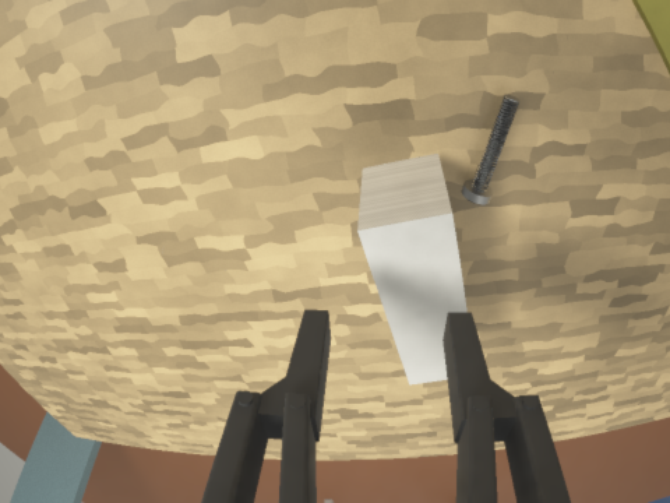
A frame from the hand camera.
The distance of the block at pixel (412,257) from the bolt at pixel (492,154) is about sixty-two millimetres.
Point (351,330) lies at a distance from point (468,59) of about one hundred eighty-five millimetres.
The photo places the bolt at pixel (492,154) at a depth of one hundred eighty-three millimetres.
The distance from the camera to the block at pixel (412,257) is one hundred seventy-four millimetres.
Point (351,330) has a depth from the camera of two hundred eighty-four millimetres.
Depth-wise, point (307,254) exceeds point (468,59) by seventy-eight millimetres.
